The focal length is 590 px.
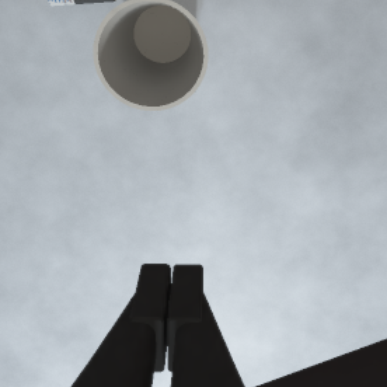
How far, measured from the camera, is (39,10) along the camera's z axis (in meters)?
0.455

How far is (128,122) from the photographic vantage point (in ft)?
1.605

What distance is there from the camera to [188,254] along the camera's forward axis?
1.759 feet

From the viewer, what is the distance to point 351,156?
1.627ft

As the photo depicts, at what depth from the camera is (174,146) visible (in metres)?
0.496

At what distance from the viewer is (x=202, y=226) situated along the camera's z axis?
0.525 meters

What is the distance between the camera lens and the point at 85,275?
1.795 feet

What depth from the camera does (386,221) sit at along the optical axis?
1.701ft
